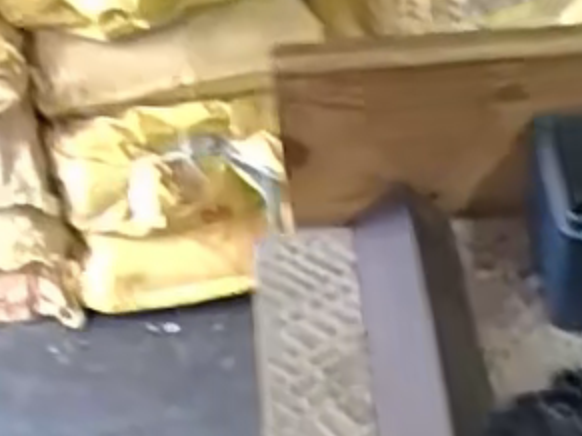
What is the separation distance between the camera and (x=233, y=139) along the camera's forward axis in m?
1.827

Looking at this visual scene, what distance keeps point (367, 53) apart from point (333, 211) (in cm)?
9.5

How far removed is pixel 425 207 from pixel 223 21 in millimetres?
1362

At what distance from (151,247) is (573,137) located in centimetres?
135.5

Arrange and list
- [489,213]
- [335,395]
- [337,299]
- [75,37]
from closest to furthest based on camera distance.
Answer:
[335,395] → [337,299] → [489,213] → [75,37]

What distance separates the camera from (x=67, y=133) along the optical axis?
1.806 metres

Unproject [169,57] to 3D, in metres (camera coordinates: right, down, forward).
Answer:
(-0.189, -0.249, 1.811)

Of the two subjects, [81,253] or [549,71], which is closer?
[549,71]

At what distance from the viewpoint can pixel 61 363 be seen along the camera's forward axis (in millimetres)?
1882

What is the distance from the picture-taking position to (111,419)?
5.709ft

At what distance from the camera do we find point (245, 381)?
184.7 centimetres

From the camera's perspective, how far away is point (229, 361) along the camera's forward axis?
188.1cm

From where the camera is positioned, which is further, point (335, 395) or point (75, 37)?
point (75, 37)

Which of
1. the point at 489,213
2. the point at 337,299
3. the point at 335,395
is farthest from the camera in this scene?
the point at 489,213

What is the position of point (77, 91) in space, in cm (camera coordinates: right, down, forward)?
(-33.3, -19.7, 182.2)

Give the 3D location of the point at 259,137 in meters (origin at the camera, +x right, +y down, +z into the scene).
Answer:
(-0.050, -0.127, 1.832)

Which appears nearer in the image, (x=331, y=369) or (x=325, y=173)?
(x=331, y=369)

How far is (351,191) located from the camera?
1.998ft

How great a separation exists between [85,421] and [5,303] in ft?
0.935

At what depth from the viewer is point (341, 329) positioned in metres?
0.544

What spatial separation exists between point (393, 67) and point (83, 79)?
1306 mm

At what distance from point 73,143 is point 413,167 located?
1.278 metres

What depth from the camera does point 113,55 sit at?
5.808ft
